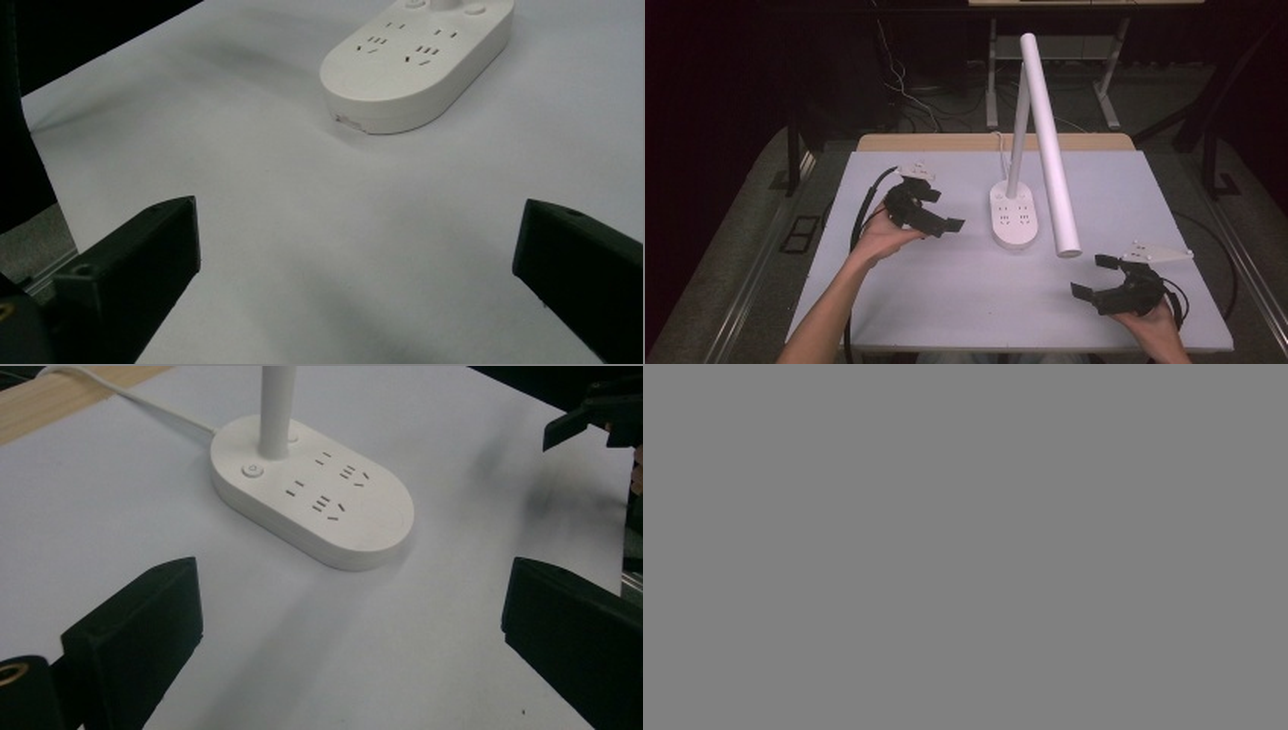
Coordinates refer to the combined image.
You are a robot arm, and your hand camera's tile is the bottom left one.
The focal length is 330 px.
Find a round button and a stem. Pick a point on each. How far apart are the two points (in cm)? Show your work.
Round button: at (251, 469), depth ~ 25.7 cm
Stem: at (276, 402), depth ~ 22.9 cm
Offset in the image plane ~ 4.7 cm
Depth offset = 25.7 - 22.9 = 2.8 cm
Total distance = sqrt(offset in the image plane**2 + depth offset**2) = sqrt(4.7**2 + 2.8**2) = 5.5 cm
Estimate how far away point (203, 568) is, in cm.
24.1
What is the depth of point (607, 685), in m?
0.065
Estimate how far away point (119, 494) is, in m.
0.263
